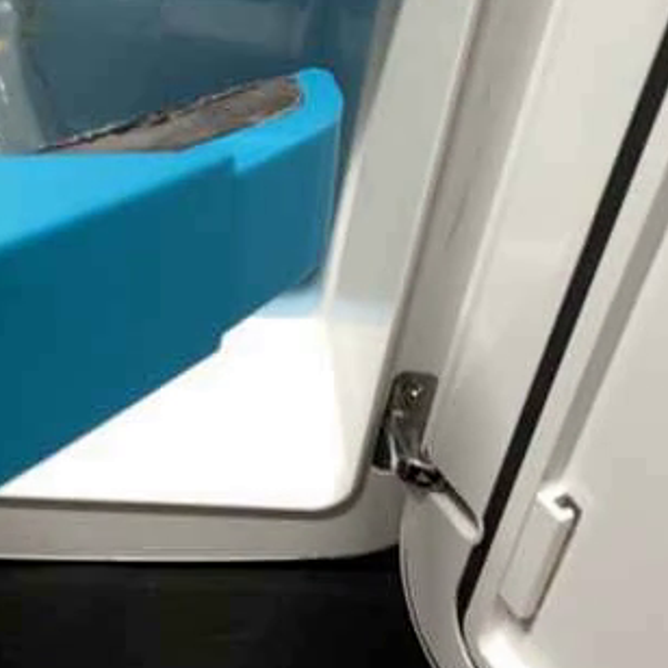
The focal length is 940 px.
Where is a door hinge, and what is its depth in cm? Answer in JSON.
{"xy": [400, 454], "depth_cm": 24.3}
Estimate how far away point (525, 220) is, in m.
0.20
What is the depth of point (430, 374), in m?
0.24
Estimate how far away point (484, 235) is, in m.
0.21
